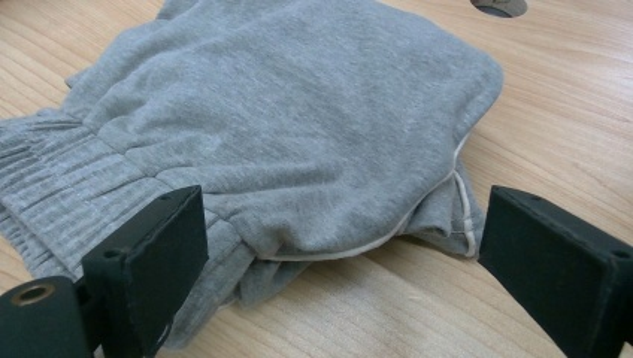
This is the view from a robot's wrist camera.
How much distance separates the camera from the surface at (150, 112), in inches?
around 6 in

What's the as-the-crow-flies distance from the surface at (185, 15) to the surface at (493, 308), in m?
around 0.25 m

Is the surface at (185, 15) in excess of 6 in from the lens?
yes

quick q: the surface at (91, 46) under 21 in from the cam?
yes

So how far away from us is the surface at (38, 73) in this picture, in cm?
around 23 cm

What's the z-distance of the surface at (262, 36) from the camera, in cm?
around 17 cm

